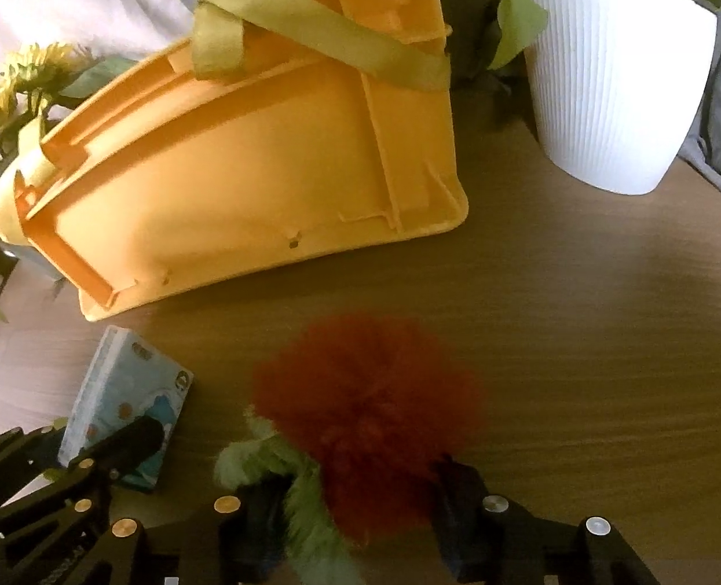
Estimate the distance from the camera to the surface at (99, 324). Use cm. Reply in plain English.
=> About 23.3 centimeters.
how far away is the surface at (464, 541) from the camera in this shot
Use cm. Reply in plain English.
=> The surface at (464, 541) sits about 6.0 centimeters away.
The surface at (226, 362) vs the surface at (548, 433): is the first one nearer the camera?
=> nope
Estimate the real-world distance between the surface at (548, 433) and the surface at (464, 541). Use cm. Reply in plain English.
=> Around 8.2 centimeters.
